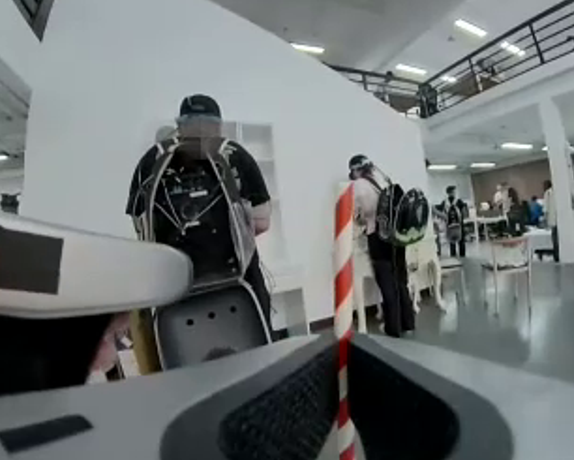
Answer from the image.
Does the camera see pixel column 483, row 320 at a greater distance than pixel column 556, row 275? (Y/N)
N
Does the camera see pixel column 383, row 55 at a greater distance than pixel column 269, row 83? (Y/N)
Y
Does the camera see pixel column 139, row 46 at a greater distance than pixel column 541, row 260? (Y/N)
N
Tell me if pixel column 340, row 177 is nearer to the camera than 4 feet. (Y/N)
N
